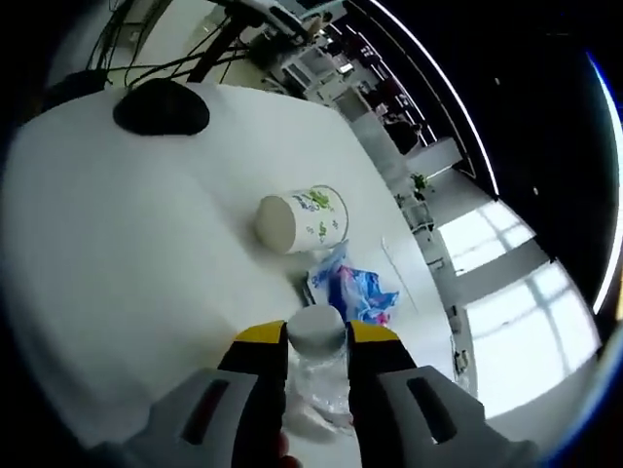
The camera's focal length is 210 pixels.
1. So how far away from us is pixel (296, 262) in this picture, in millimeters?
approximately 222 mm
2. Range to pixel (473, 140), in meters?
approximately 3.641 m
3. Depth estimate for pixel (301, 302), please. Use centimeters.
approximately 20.1 cm
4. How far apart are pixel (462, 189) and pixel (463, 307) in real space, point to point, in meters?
approximately 3.729 m
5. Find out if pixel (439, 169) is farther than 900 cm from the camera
no
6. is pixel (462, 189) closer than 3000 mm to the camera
no
